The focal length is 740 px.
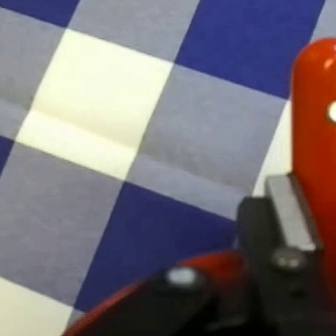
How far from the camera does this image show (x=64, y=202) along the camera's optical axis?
0.243 meters

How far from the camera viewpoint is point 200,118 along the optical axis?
0.793 feet

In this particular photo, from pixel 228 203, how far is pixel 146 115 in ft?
0.135

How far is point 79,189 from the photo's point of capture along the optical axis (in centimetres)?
24.3

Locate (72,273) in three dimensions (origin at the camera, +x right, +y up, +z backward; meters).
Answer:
(-0.030, -0.033, -0.236)

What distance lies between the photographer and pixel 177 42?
25.0 cm

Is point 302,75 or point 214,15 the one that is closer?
point 302,75

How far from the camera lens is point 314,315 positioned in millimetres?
106

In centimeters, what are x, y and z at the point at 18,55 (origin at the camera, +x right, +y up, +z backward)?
(-5.2, 4.0, -25.9)

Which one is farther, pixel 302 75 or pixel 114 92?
pixel 114 92

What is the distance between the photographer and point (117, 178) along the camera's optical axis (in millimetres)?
242

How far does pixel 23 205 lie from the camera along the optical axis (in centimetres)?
24.5

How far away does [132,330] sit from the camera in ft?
0.351

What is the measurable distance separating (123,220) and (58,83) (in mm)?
54

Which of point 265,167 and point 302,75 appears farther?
point 265,167

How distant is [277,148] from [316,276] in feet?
0.376

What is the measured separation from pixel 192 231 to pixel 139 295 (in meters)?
0.118

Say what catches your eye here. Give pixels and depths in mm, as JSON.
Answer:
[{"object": "spoon", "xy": [330, 151], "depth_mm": 160}]
